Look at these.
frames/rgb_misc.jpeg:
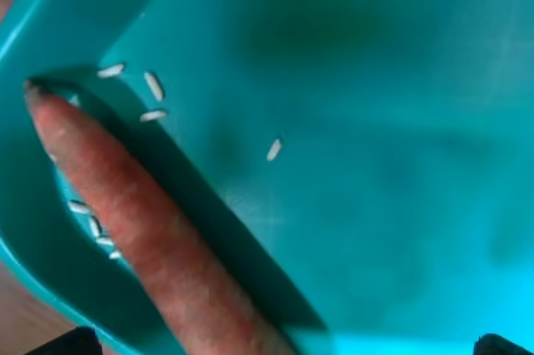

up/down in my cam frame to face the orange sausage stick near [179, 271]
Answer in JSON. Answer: {"answer": "up"}
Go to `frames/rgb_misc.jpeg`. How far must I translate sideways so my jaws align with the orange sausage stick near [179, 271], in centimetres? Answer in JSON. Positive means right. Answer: {"right_cm": -2.6}
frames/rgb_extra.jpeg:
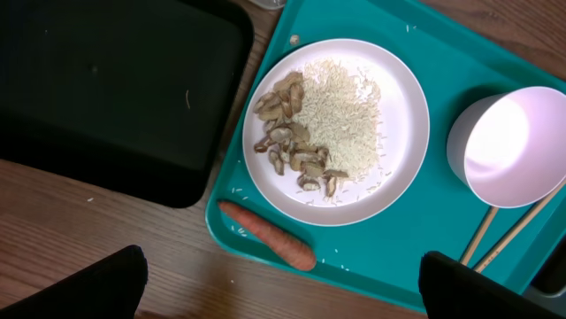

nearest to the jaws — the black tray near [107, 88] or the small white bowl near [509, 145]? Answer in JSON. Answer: {"answer": "black tray"}
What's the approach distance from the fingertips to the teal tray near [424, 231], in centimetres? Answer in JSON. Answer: {"answer_cm": 20.2}
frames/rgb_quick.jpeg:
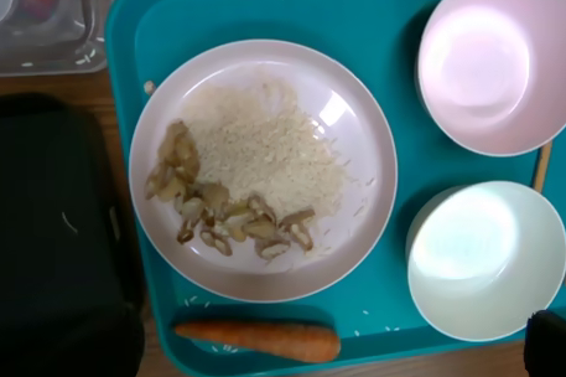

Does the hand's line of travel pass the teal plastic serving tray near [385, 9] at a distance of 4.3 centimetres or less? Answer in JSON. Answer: {"answer": false}
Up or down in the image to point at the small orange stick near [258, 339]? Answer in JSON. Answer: {"answer": "down"}
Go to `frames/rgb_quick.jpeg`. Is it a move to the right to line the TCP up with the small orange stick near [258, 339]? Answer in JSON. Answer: {"answer": false}
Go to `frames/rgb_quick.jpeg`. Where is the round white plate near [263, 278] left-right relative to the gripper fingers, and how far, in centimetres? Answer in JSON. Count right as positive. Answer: {"right_cm": -5.6}
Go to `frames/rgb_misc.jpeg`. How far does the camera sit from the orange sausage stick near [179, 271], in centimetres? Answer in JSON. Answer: {"answer_cm": 9.8}
